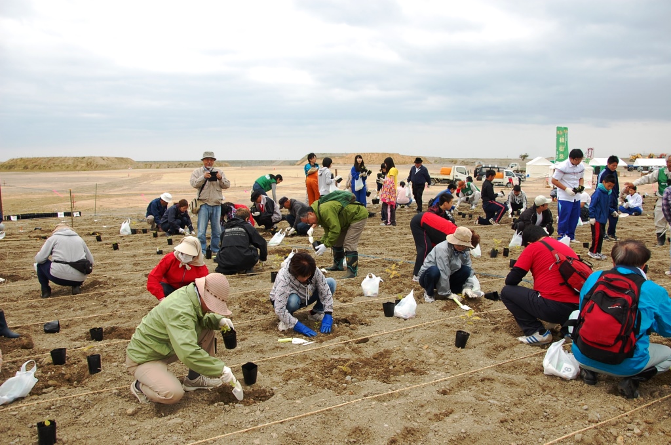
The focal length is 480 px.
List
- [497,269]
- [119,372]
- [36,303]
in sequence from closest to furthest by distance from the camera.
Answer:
[119,372]
[36,303]
[497,269]

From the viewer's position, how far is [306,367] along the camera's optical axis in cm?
402

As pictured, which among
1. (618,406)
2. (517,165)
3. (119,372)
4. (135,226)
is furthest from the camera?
(517,165)

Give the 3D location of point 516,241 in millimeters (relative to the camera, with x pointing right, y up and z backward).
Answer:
(3320, -348, -8875)

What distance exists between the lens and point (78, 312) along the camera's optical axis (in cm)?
564

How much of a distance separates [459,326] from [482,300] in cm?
95

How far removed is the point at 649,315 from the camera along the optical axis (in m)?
3.21

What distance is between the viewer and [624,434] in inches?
117

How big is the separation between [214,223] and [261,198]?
2346 mm

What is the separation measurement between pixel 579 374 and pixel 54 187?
32.1 metres

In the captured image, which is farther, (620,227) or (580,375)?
(620,227)

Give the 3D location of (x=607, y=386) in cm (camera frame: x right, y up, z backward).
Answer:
(200, -121, -357)

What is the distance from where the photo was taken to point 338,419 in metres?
3.23

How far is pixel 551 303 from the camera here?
4180mm

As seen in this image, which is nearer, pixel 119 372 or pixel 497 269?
pixel 119 372

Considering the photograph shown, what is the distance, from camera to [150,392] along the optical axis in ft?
10.9

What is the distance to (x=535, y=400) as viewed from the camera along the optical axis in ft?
11.2

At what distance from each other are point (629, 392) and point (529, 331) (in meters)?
1.10

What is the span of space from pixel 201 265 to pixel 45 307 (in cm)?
238

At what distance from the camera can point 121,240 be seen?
34.3ft

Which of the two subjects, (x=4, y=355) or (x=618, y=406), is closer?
(x=618, y=406)

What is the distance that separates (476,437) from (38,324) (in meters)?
4.58

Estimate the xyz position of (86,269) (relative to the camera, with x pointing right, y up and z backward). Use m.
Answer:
(-3.19, -0.60, -6.20)
